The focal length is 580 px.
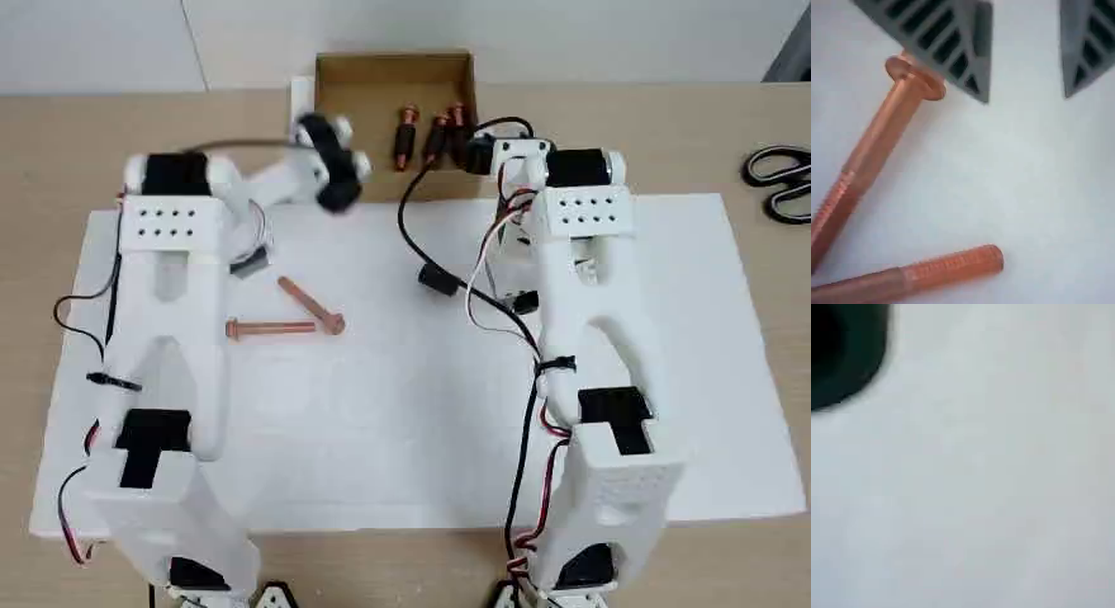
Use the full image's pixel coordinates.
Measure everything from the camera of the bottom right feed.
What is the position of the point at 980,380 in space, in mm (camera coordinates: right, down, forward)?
(6, -24, 189)

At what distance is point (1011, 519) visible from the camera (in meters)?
0.210

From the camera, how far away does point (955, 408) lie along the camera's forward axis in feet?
0.639

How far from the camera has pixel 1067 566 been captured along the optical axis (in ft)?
0.703

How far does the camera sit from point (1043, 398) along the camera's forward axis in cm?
18.7

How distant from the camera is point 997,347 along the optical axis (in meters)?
0.183

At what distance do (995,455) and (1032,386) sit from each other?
0.029 m

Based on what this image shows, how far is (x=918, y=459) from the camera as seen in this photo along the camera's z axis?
206 millimetres

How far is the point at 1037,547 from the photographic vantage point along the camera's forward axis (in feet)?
0.699

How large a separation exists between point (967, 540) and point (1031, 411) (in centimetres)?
5.7

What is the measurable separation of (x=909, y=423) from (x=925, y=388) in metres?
0.014

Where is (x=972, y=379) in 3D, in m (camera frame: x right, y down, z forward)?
(0.003, -0.025, 0.189)

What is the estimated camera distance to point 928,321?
18.4 cm

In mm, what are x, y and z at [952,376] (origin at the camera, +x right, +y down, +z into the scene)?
(-3, -26, 190)

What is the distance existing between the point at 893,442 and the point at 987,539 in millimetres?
49

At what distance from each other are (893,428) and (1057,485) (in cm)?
5.9

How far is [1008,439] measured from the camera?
0.196m

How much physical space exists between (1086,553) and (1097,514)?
17 mm
